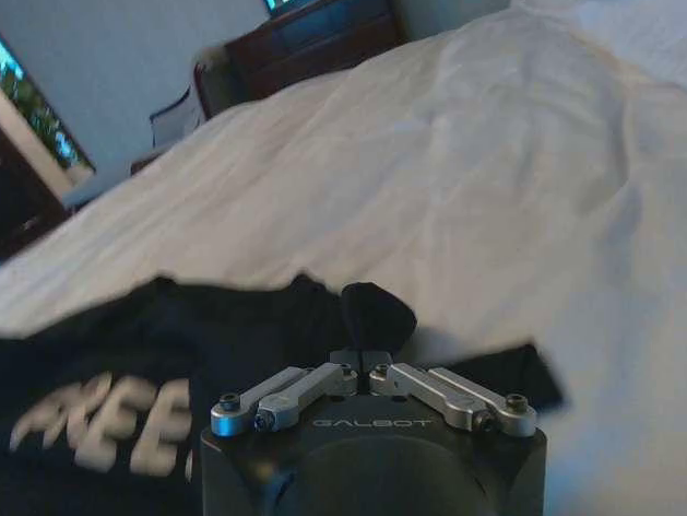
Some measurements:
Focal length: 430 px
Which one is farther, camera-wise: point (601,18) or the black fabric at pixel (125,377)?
Point (601,18).
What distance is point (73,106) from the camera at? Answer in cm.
Around 392.1 centimeters.
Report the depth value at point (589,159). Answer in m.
Around 0.371 meters.
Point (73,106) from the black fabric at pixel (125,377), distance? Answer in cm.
Around 456.1 centimeters.
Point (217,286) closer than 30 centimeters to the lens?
No.
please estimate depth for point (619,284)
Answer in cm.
Around 23.2 centimeters.
